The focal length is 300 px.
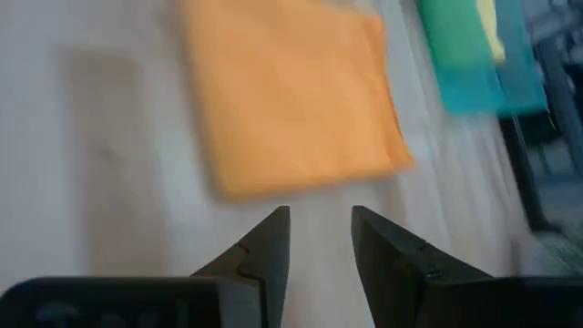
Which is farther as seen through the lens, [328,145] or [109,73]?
[328,145]

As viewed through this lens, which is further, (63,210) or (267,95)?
(267,95)

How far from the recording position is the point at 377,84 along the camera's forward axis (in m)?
0.280

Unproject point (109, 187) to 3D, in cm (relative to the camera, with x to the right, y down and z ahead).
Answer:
(-9.4, 1.1, 15.1)

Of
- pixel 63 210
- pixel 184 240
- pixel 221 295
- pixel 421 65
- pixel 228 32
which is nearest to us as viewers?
pixel 221 295

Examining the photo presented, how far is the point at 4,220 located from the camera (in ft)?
0.412

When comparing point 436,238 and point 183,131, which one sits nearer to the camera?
point 183,131

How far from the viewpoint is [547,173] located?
46.3 centimetres

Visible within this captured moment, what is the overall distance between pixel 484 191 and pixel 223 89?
38.4 centimetres

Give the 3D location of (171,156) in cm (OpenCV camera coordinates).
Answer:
(-7.0, -0.5, 17.2)

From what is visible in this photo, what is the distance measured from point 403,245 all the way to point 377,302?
2.2 centimetres

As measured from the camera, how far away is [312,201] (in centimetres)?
22.6

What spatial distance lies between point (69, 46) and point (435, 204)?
1.121ft

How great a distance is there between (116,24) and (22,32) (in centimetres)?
4.3

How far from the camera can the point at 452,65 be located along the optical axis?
37.3cm

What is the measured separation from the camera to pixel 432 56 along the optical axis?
1.285ft

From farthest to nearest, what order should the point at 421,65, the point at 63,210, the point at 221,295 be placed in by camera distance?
the point at 421,65 > the point at 63,210 > the point at 221,295

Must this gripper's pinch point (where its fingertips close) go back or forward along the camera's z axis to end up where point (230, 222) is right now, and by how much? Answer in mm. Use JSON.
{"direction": "forward", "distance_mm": 75}

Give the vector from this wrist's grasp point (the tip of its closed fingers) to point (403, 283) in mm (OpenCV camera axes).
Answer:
(16, 9, -40)

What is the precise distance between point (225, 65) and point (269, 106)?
4.1 centimetres

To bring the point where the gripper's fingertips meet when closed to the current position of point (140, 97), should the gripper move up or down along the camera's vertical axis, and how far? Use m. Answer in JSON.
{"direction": "up", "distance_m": 0.057}

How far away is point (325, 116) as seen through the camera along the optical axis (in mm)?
238

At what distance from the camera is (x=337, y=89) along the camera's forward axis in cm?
25.1

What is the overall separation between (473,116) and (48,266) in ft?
1.633

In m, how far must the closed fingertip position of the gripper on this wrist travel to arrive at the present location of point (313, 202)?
0.118

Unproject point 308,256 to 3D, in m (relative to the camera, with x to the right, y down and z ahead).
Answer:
(0.012, 0.066, 0.214)

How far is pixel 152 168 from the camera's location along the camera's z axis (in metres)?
0.164
